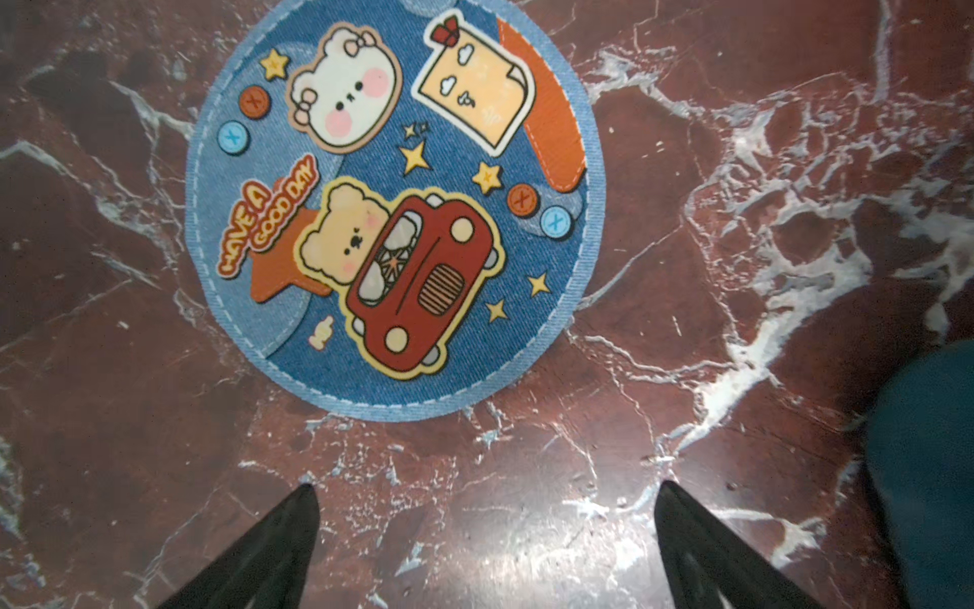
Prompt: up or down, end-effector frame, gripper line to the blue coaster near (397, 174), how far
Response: That's 6.8 cm up, gripper frame.

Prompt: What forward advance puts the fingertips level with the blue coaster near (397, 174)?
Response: Around 9.3 cm to go.

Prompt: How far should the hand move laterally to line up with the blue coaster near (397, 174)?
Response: My estimate is 3.8 cm to the left.

